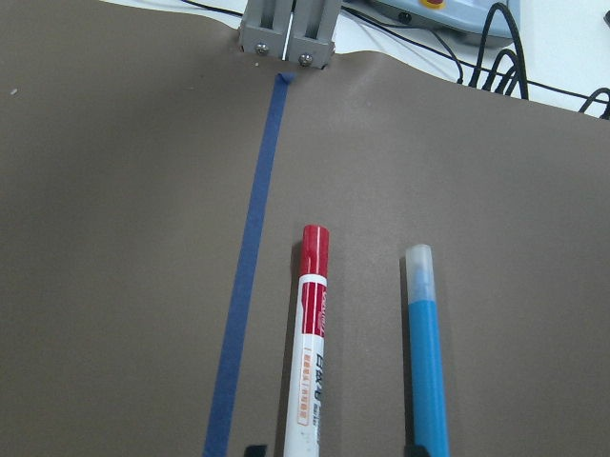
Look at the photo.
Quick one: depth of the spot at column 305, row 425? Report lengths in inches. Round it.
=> 8 inches
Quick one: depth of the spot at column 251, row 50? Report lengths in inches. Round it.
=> 13 inches
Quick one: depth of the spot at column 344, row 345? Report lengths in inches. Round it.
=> 9 inches
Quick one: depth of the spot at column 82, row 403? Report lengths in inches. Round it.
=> 8 inches
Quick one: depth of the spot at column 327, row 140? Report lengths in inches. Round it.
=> 12 inches
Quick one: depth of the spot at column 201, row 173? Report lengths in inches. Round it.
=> 11 inches
